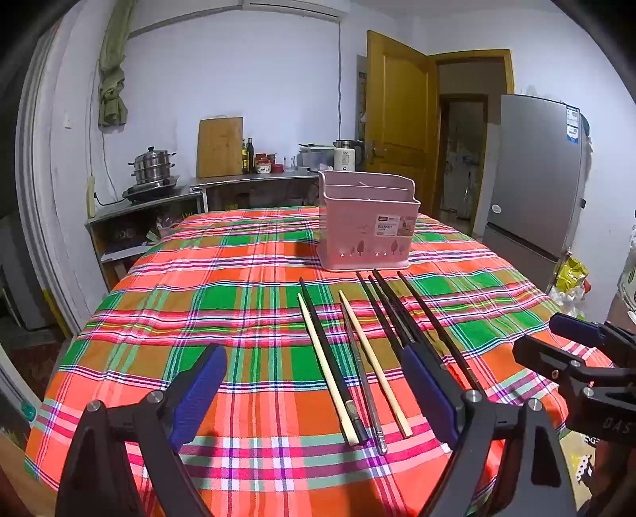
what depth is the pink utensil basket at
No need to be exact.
Maybe 0.34 meters.

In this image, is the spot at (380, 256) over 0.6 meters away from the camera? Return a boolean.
false

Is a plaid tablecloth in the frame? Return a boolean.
true

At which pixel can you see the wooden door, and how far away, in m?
(398, 115), 1.54 meters

